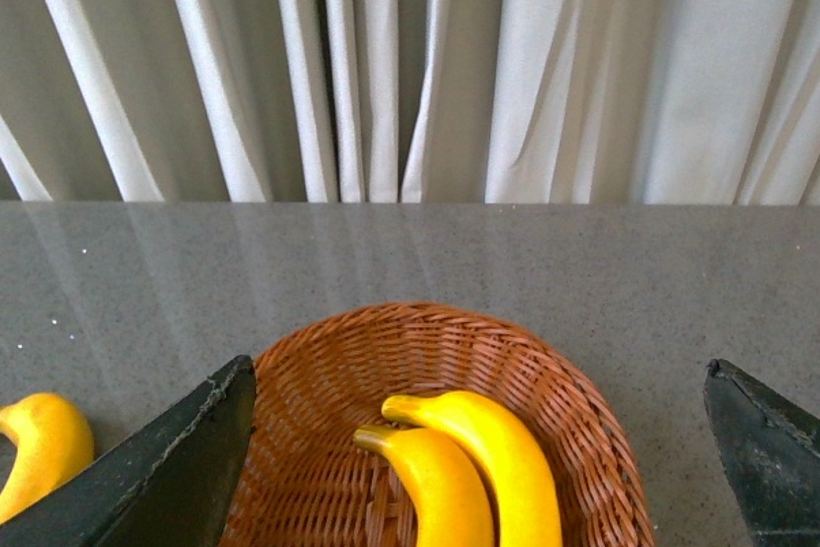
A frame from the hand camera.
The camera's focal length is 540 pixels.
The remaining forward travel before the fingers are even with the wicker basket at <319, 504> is 121 millimeters.
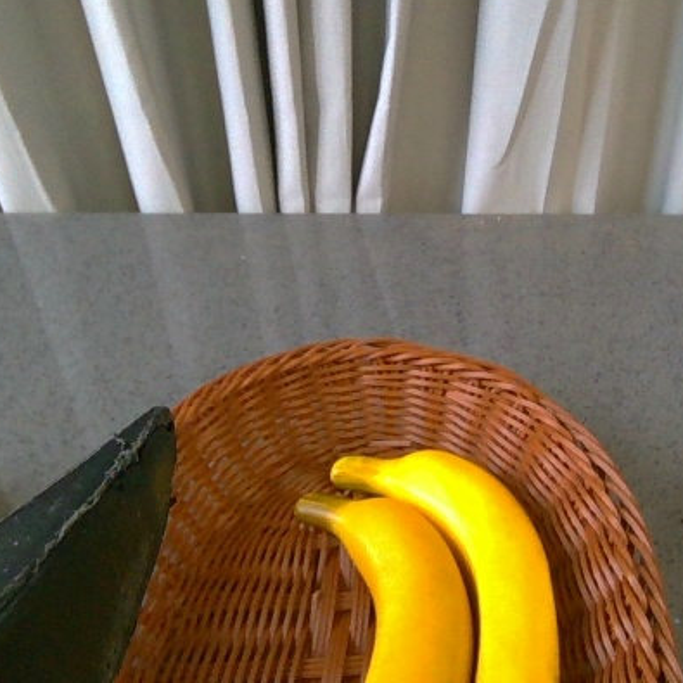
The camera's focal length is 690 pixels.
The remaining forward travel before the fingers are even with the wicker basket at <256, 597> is 121 millimeters.
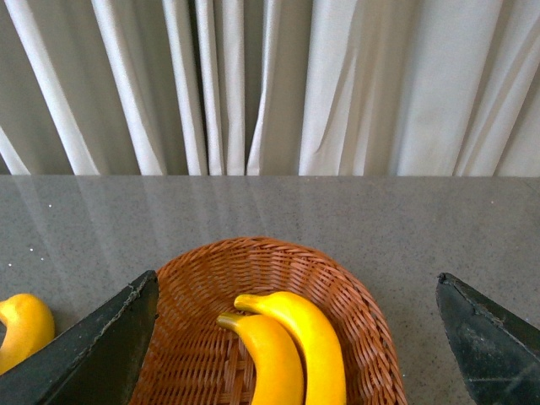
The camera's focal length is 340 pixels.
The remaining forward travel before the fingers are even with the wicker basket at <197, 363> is 120 millimeters.
